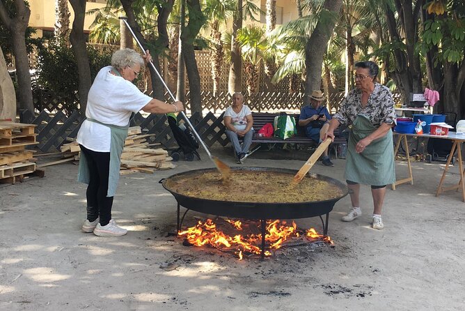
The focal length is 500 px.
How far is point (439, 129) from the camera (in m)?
6.75
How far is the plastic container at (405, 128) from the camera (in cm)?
693.4
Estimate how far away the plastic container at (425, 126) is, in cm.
701.2
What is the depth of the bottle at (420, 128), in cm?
688.3
